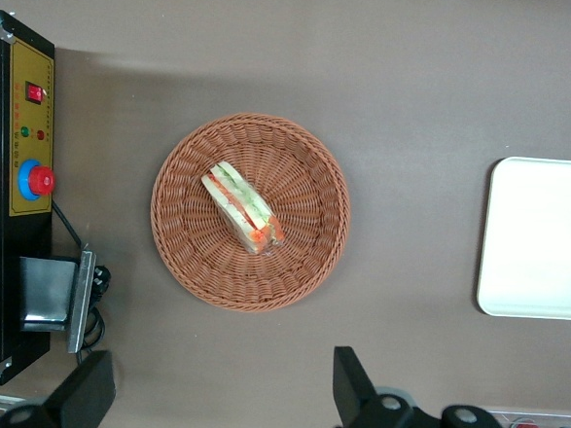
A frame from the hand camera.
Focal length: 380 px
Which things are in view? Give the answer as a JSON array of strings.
["wrapped sandwich", "wicker basket", "white tray", "black box with yellow control panel", "black cable", "black gripper parts", "grey surface"]

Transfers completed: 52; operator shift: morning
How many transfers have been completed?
52 transfers

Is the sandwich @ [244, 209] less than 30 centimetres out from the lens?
No

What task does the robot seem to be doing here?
It seems to be moving a wrapped food item into or out of a round woven container.

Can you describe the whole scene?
A wrapped sandwich lies in a round brown wicker basket on a plain grey surface. A white tray with rounded corners sits to the right, and a black box with a yellow control panel and a red button stands on the left. Dark gripper parts show along the bottom edge.

